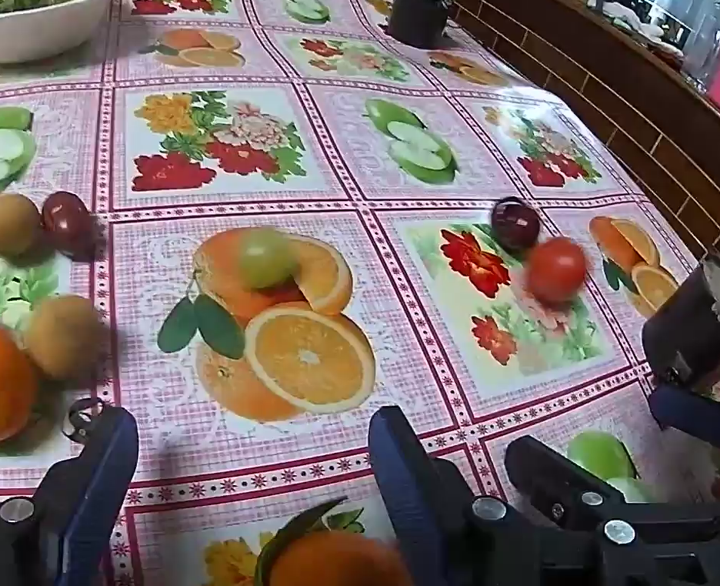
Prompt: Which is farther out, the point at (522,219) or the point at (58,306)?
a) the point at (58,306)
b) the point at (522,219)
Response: b

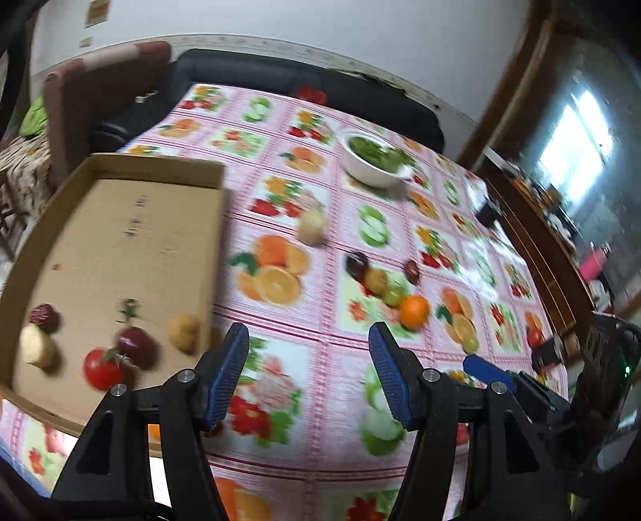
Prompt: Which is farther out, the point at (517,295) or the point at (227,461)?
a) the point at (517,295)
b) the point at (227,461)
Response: a

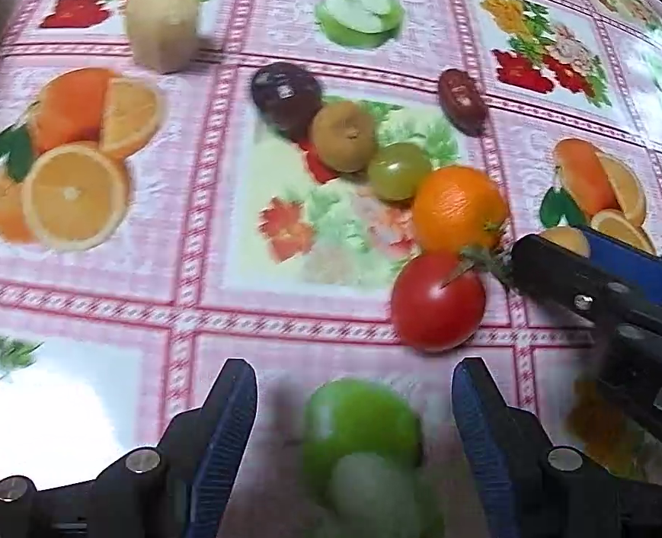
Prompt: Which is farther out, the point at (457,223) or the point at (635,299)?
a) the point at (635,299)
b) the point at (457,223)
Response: b

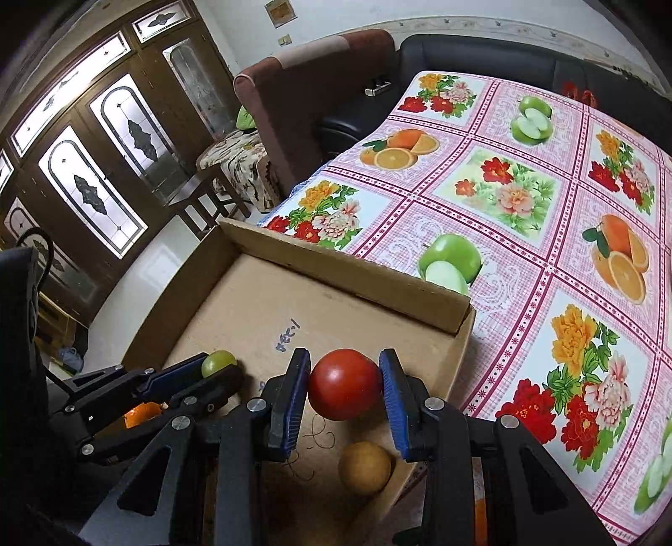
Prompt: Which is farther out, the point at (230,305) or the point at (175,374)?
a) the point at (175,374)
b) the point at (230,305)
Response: b

